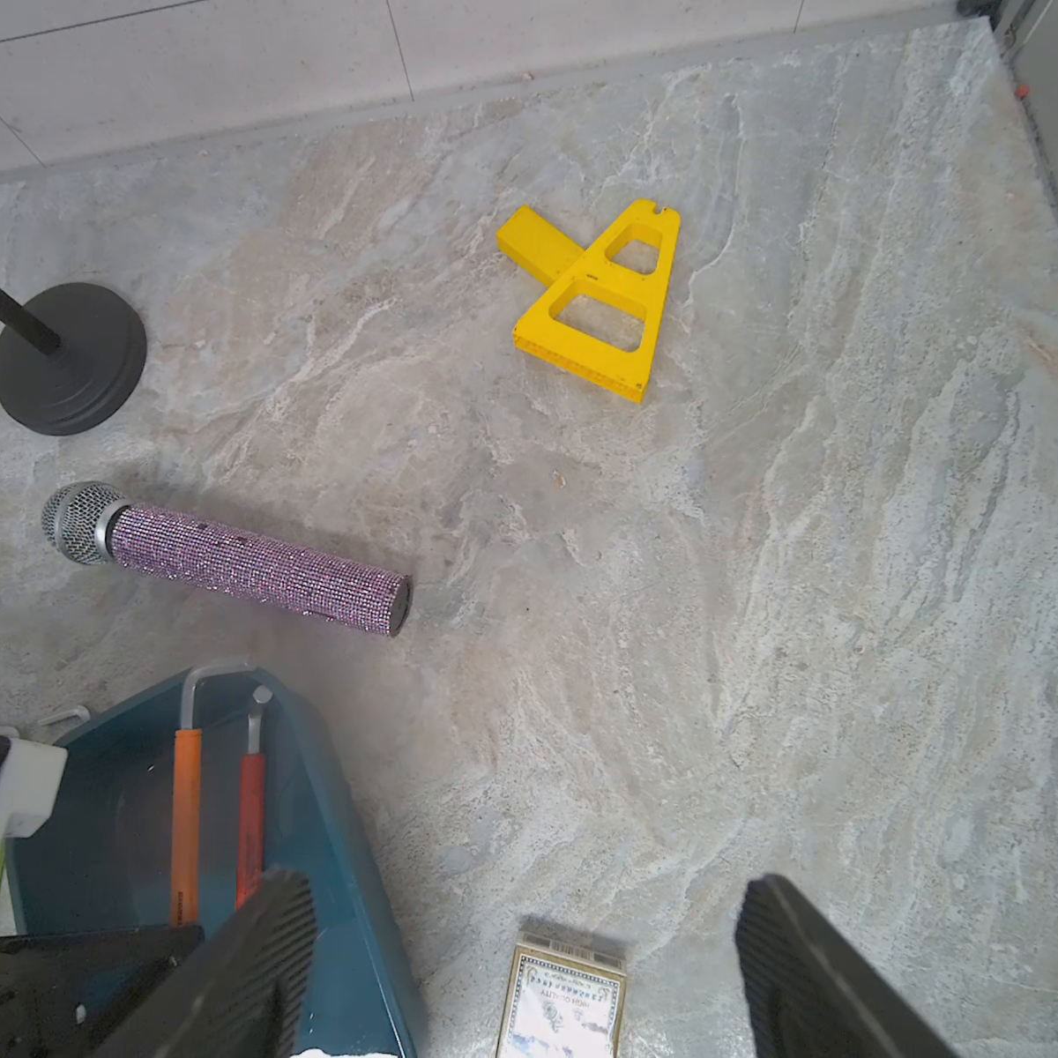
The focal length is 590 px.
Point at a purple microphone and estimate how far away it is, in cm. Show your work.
Location: (175, 545)
Opposite edges: (43, 508), (403, 619)
Size in the image = √((403 - 43)² + (619 - 508)²) = 377 px
Physical size ≈ 26.1 cm
Depth = focal length · physical size / size in the image = 590 · 26.1 / 377 = 40.8 cm
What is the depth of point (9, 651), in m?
0.42
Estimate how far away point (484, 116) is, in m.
0.50
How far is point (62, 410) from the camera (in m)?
0.46
